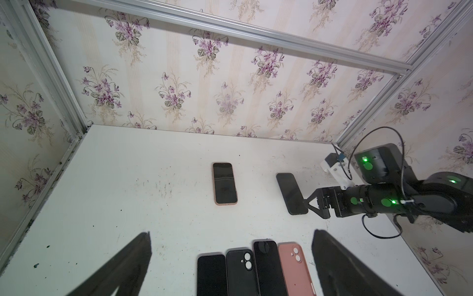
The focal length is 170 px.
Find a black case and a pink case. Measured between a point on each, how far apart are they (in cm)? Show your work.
Black case: pixel (291, 193), depth ≈ 60.4 cm
Pink case: pixel (225, 183), depth ≈ 56.3 cm
Offset in the image plane ≈ 24.4 cm
Depth offset = 60.4 − 56.3 = 4.1 cm
Distance = √(offset in the image plane² + depth offset²) = √(24.4² + 4.1²) = 24.7 cm
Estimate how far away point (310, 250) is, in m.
0.492
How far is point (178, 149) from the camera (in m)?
0.623
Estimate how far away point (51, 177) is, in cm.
49.9
